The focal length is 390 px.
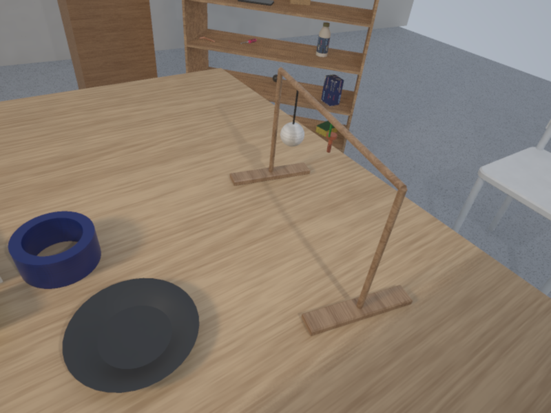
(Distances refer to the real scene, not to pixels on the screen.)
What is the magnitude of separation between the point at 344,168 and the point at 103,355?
56.1 cm

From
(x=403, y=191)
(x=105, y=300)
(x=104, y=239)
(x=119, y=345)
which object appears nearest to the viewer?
(x=403, y=191)

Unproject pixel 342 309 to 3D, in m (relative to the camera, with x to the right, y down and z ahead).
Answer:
(0.091, 0.139, 0.522)

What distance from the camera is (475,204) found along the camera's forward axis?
6.742ft

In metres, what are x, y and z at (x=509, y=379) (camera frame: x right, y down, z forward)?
(0.289, 0.214, 0.477)

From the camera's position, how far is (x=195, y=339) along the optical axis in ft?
1.514

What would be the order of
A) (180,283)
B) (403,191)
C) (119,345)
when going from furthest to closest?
(180,283) → (119,345) → (403,191)

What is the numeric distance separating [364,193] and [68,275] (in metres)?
0.523

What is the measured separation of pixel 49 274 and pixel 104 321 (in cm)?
9.9

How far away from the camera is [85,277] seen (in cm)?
54.0

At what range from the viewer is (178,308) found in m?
0.501

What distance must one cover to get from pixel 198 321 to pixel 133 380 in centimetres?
9.5

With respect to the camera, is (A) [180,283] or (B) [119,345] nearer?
(B) [119,345]

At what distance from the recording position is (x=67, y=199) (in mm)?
662

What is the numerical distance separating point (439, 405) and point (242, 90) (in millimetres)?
888

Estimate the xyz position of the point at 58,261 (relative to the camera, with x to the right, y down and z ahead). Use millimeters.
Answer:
(-278, 71, 497)

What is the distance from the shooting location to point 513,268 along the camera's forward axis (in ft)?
5.611

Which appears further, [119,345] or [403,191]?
[119,345]

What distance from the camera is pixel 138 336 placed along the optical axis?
1.553 feet

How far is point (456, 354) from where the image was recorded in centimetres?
49.8

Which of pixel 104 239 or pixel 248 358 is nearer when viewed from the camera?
pixel 248 358

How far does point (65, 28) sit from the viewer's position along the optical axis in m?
1.981

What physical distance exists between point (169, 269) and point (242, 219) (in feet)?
0.508
